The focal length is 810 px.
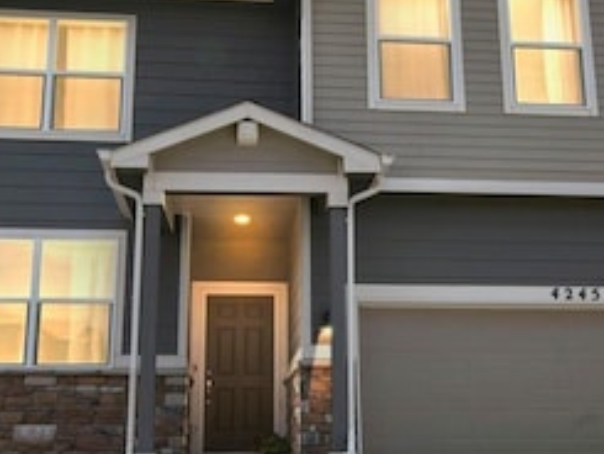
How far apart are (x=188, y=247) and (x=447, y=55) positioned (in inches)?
146

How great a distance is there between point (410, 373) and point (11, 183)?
4.97 metres

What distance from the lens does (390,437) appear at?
841cm

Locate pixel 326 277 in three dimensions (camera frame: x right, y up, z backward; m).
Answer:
(0.26, -0.54, -8.41)

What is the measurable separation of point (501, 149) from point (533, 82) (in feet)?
3.27

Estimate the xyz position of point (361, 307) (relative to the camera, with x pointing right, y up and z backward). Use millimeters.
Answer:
(639, -870, -8645)

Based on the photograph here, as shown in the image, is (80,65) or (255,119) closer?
(255,119)

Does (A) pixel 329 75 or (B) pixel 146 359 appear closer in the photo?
(B) pixel 146 359

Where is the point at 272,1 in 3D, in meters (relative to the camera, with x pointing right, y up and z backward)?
(-0.36, 2.75, -10.08)

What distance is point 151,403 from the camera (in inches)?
288

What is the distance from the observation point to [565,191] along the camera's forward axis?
9008mm

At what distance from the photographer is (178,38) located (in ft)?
32.6

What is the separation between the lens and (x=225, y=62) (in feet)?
32.6

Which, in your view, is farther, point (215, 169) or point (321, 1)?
point (321, 1)

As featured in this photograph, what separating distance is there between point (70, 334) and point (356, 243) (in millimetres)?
3305

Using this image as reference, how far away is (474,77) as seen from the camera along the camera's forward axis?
9286 mm

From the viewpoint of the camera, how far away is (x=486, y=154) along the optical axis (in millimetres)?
9042

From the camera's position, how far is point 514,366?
28.8 feet

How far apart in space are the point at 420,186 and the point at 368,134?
81 cm

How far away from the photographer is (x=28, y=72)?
964 cm

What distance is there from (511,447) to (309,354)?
2.45 meters
